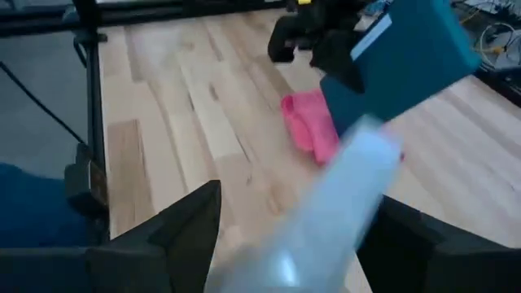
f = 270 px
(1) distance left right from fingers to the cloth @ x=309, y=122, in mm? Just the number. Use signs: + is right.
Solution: 62
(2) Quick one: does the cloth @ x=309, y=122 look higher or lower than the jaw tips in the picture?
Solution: higher
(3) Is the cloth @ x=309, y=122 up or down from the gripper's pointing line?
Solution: down
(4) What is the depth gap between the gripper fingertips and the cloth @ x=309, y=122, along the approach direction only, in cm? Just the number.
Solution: 27.7
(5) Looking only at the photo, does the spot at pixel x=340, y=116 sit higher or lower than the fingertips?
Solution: higher
